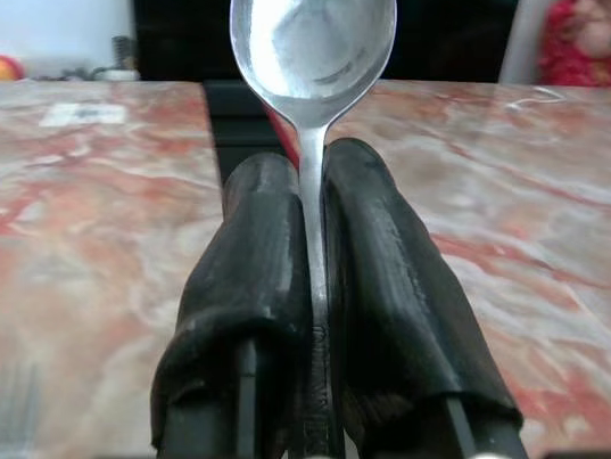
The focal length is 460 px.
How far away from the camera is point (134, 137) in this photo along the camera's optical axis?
1.817 feet

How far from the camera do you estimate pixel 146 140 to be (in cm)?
54.9

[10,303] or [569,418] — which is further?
[10,303]

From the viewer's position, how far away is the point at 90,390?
228mm

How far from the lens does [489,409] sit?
6.9 cm

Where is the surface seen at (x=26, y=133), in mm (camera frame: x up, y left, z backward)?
(115, 337, -539)

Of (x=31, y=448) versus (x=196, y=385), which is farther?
(x=31, y=448)

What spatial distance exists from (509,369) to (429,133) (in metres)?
0.410

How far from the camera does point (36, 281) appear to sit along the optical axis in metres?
0.300

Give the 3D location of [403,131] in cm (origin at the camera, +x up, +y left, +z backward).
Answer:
(12.9, -12.8, -60.8)

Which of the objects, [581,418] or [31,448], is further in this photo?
[581,418]

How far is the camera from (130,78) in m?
1.247

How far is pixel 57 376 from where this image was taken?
23.4cm

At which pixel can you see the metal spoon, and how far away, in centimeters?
(312, 29), 11.3 centimeters

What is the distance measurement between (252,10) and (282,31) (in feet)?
0.033

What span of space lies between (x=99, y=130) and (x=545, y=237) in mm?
512

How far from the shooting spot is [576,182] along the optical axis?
1.623 feet

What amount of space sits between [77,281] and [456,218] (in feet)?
0.995
